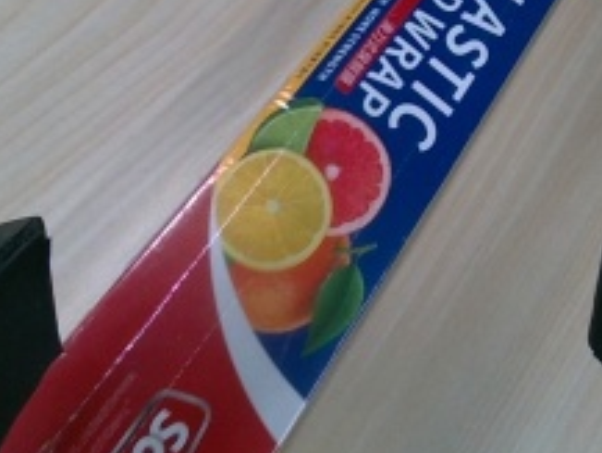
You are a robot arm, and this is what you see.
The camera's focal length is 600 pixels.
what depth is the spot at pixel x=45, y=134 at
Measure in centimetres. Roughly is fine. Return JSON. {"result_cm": 19}
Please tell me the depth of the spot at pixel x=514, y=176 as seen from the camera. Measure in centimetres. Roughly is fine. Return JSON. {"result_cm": 23}
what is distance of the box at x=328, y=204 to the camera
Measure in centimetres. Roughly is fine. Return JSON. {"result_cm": 15}
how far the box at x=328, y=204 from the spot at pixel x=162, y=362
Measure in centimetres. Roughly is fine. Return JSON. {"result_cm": 5}
